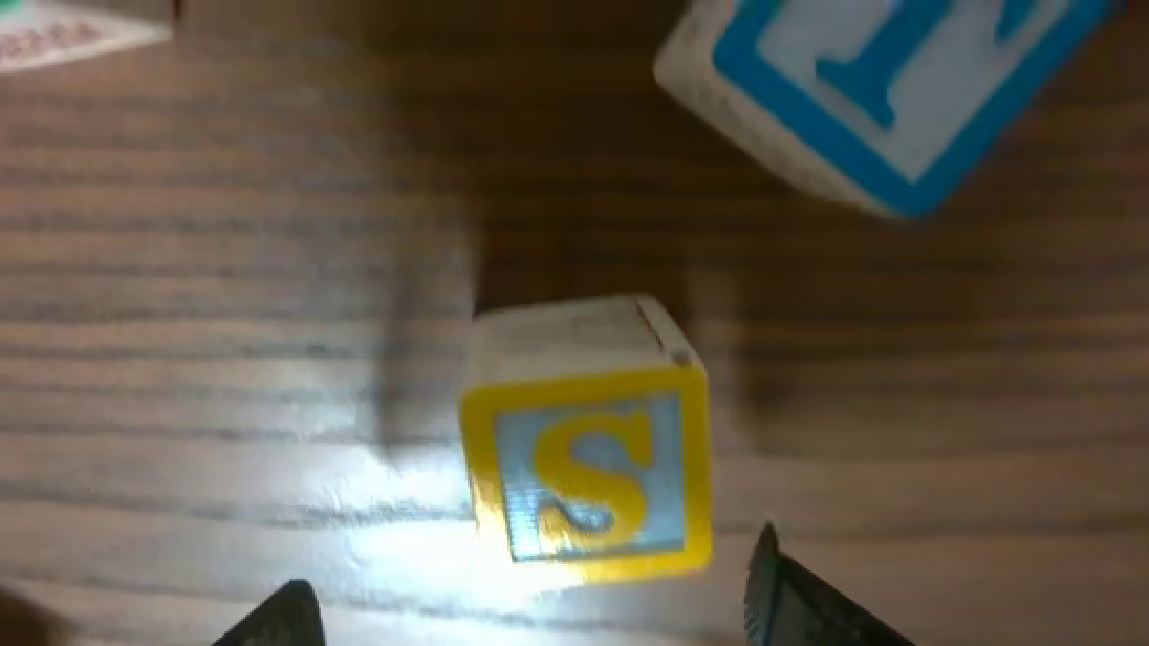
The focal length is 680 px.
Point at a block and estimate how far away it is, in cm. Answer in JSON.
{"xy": [581, 405], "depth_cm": 8.1}
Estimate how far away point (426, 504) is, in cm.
12.1
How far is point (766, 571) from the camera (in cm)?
9.0
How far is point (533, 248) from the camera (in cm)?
10.4
